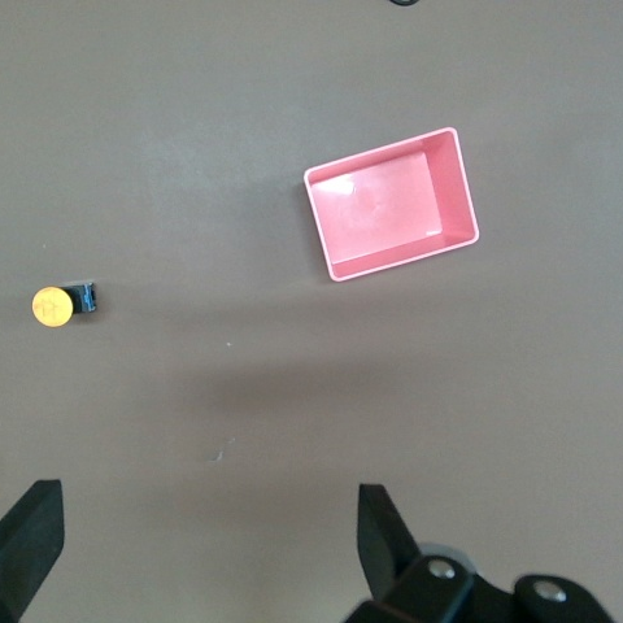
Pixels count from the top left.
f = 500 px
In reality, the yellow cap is thirty-eight millimetres wide.
